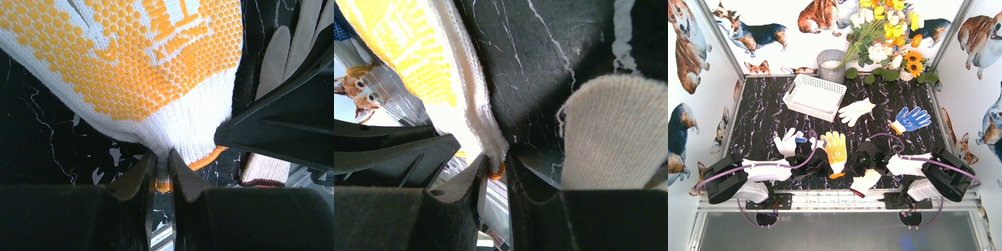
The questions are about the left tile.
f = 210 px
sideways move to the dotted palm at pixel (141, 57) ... 1.1 centimeters to the left
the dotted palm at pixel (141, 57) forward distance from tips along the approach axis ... 1.9 centimeters
